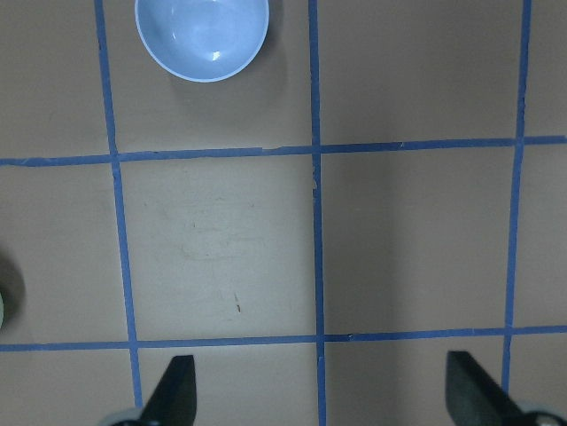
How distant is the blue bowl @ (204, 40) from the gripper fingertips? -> 40.7 centimetres
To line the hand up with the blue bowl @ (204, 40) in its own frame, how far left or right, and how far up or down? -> left: 10.7 centimetres, up: 21.7 centimetres
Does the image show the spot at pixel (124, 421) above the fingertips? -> no
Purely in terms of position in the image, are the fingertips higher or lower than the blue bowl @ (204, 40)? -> lower
